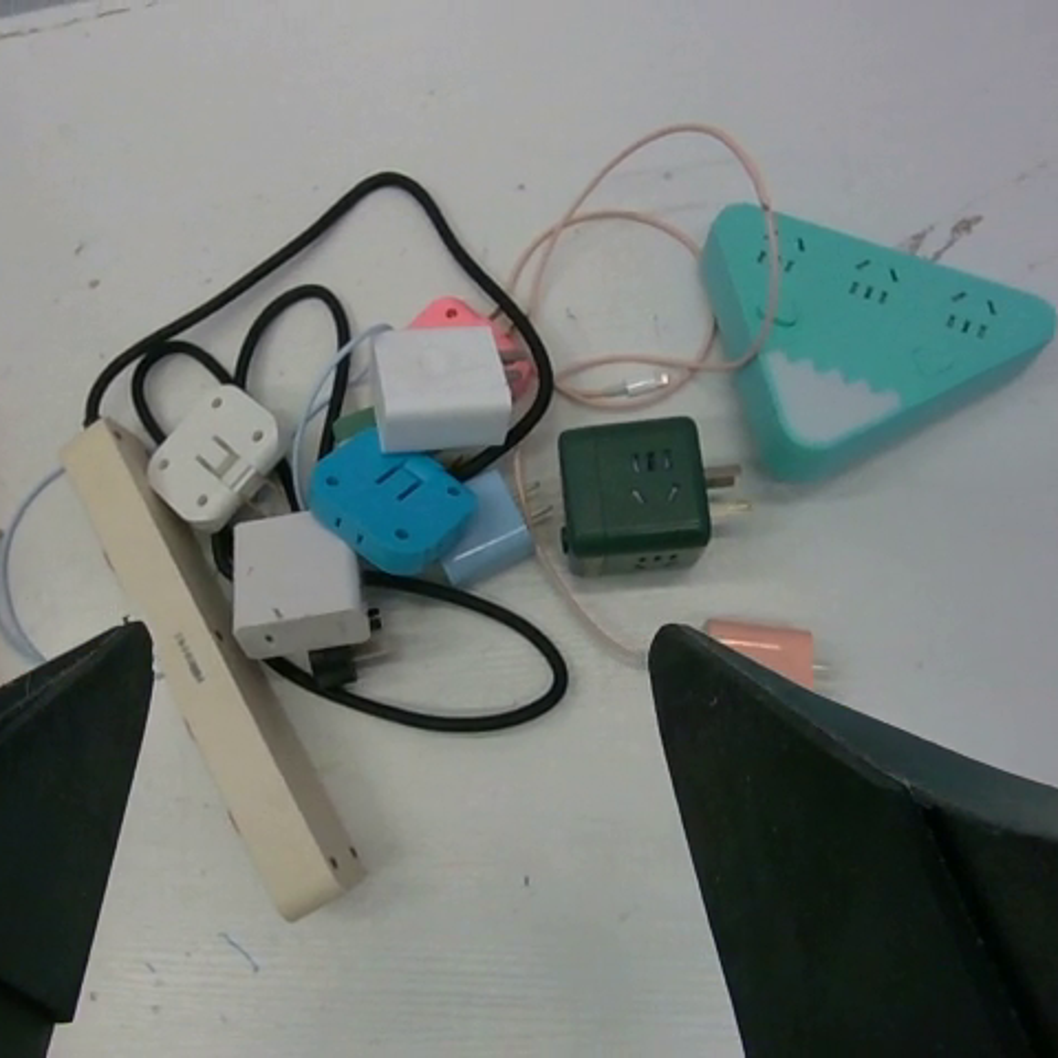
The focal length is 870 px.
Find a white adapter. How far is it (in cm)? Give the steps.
Position in the image: (210, 463)
Endpoints: (174, 508), (260, 408)
Size in pixels = sqrt((260 - 174)^2 + (508 - 408)^2) = 132 px
Actual size ≈ 6.2 cm
Distance from the camera = focal length * actual size / size in pixels = 870 * 6.2 / 132 = 40.9 cm
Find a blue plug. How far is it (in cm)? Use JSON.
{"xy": [397, 505], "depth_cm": 37.1}
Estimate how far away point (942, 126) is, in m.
0.425
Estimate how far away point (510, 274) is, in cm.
44.8
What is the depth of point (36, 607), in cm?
45.4
